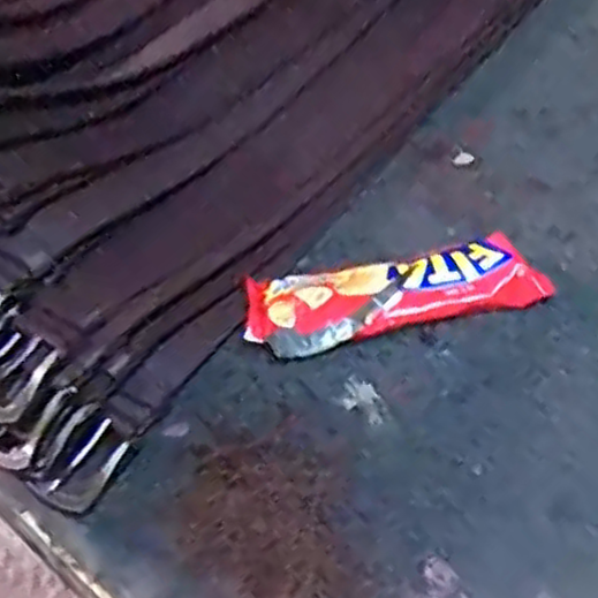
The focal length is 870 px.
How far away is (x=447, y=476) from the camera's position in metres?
0.444

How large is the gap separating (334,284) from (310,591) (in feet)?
0.569

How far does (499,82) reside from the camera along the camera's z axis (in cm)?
62.6

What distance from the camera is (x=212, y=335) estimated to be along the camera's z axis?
19.99 inches

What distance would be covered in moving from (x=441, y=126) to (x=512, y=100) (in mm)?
58

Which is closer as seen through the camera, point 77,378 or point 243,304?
point 77,378

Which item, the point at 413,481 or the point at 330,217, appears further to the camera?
the point at 330,217

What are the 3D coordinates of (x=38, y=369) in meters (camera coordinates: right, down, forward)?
(-0.132, 0.036, 0.460)

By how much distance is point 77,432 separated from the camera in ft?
1.516

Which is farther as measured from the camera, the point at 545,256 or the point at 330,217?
the point at 330,217

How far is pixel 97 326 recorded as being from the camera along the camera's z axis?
1.556ft

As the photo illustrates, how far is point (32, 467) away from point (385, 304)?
0.205m

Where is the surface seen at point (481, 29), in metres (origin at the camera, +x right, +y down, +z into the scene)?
(0.142, -0.211, 0.666)

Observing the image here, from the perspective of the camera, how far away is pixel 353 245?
22.37 inches

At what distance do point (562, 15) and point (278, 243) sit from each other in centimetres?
32.5

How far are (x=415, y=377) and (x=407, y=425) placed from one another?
1.18 inches

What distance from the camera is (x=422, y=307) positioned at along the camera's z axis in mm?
498

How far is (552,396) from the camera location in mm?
466

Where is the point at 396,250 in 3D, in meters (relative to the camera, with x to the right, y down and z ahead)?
(0.065, -0.032, 0.573)

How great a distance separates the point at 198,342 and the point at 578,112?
31.7 centimetres

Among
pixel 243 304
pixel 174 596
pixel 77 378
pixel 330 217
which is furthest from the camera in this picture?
pixel 330 217

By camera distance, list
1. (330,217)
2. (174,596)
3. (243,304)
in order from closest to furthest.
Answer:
(174,596) → (243,304) → (330,217)

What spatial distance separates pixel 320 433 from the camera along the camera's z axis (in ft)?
1.534
